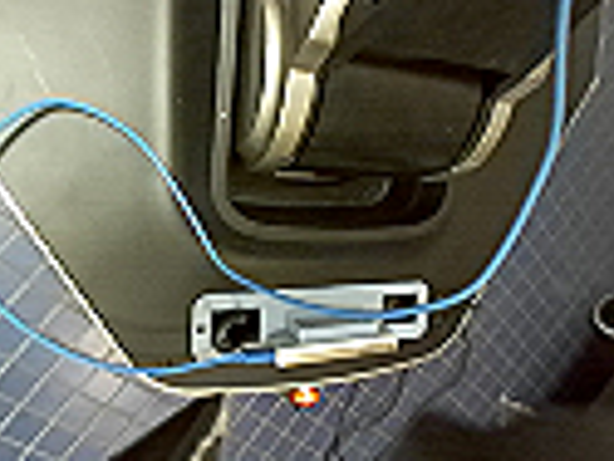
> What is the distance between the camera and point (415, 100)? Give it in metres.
0.276
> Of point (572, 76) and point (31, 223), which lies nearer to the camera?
point (31, 223)
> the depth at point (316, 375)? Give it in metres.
0.372
